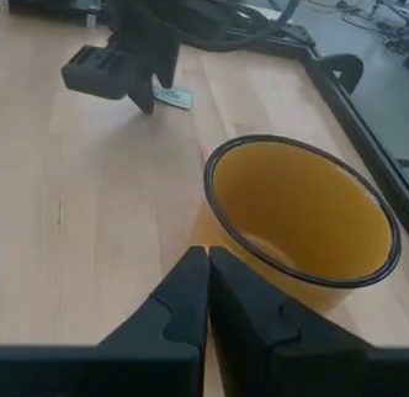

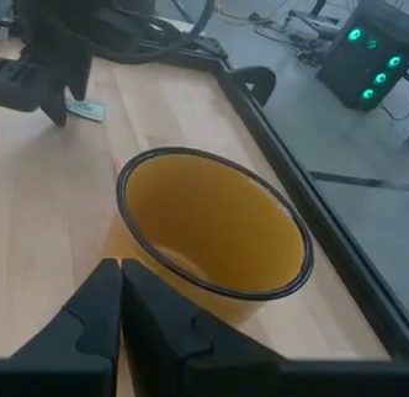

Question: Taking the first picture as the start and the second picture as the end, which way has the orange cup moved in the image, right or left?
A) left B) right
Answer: A) left

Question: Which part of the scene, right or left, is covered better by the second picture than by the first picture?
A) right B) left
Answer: A) right

